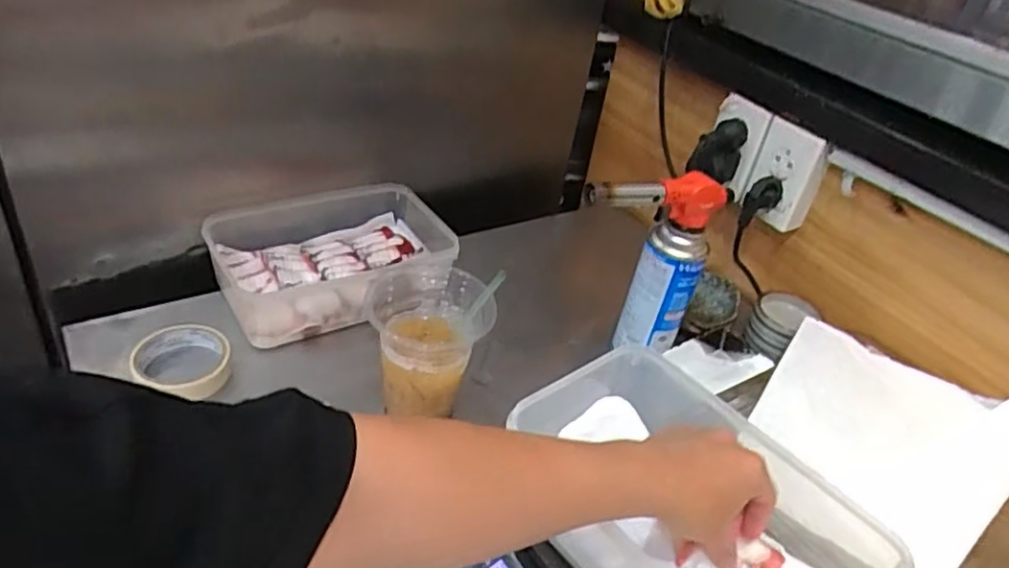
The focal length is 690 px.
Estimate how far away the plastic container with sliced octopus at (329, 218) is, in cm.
77.6
